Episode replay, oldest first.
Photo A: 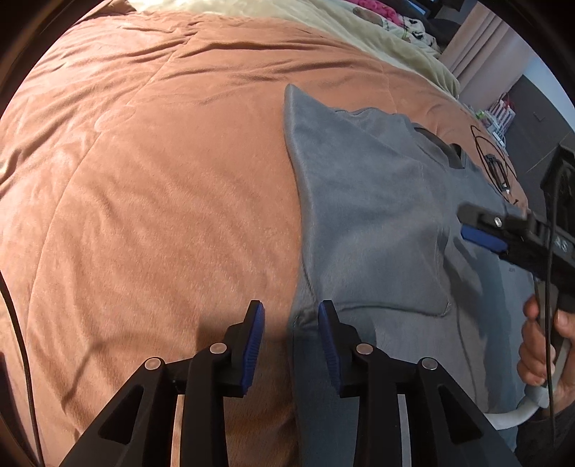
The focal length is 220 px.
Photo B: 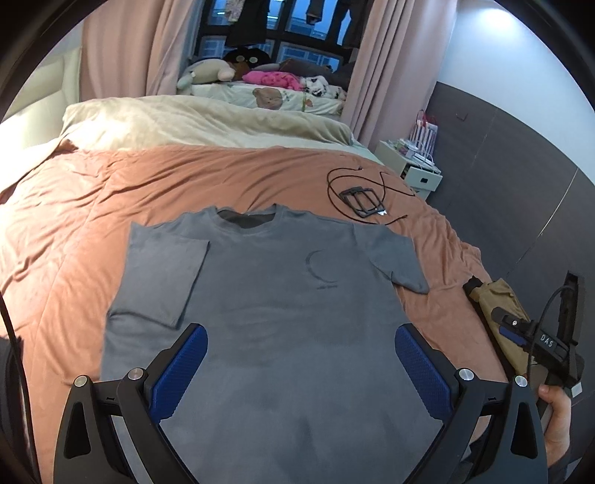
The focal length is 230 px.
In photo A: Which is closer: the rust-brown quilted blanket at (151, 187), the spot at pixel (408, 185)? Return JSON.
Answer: {"answer": "rust-brown quilted blanket at (151, 187)"}
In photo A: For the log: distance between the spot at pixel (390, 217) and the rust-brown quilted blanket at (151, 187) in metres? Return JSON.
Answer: {"answer_m": 0.192}
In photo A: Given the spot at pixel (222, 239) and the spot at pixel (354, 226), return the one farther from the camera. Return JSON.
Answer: {"answer": "spot at pixel (354, 226)"}
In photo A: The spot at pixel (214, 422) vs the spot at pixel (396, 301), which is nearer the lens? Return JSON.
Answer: {"answer": "spot at pixel (214, 422)"}
